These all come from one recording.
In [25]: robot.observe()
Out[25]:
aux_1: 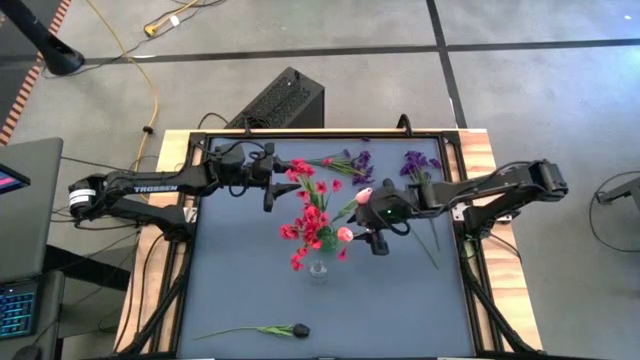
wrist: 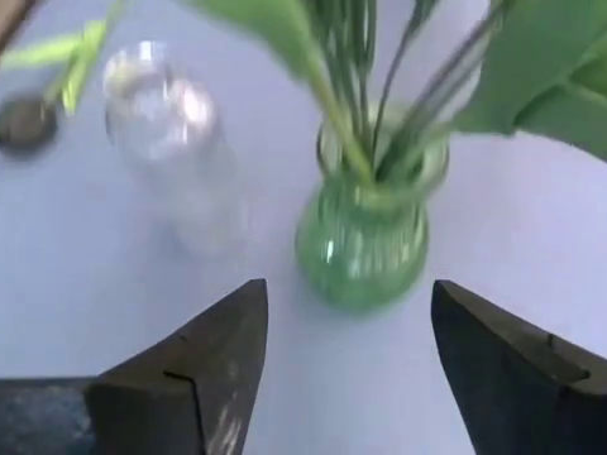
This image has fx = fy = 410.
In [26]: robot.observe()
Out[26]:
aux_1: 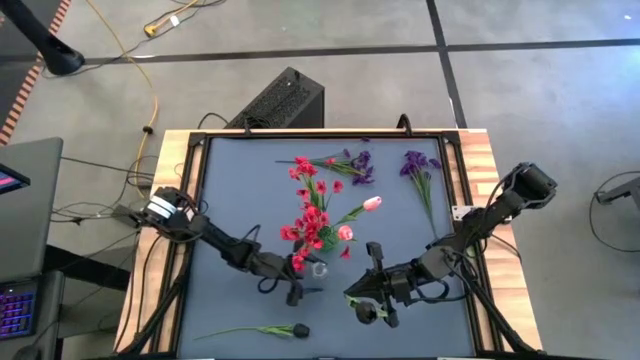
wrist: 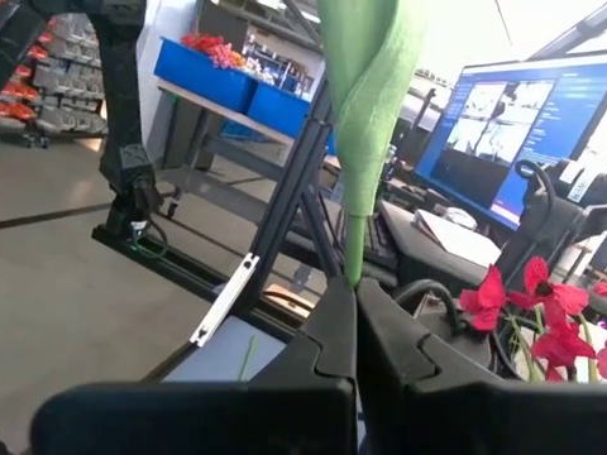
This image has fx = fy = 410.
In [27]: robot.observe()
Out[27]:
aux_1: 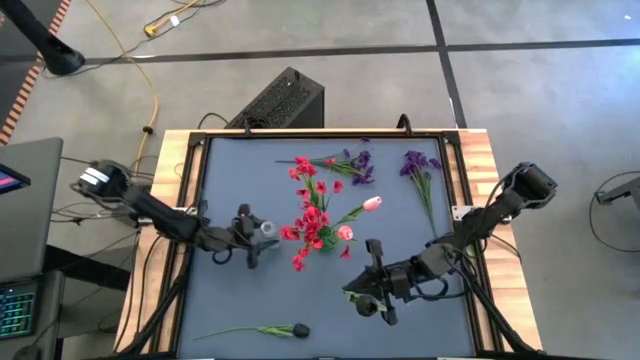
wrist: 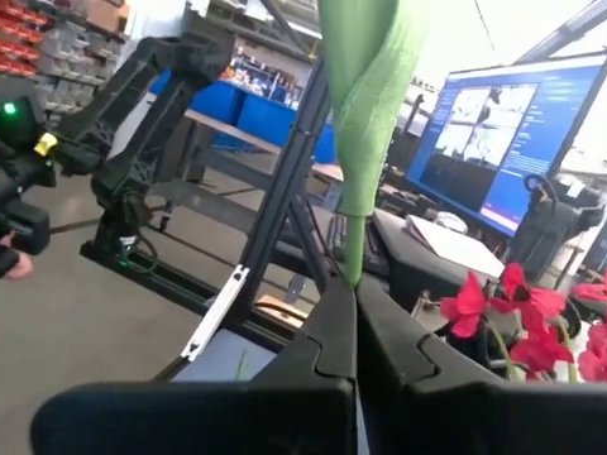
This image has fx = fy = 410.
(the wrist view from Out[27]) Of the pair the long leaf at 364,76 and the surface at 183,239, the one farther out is the surface at 183,239.
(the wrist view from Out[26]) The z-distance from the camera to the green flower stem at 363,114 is 93 millimeters.
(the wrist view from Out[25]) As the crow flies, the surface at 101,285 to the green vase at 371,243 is 191 millimeters.
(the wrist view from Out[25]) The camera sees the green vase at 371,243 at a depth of 183 millimeters.
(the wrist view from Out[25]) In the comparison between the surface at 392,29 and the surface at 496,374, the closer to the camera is the surface at 496,374.
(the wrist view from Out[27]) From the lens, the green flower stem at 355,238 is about 102 millimeters away.
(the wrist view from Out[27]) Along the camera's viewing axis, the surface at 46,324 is 1812 millimeters out.
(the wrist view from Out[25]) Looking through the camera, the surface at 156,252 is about 284 millimeters away.
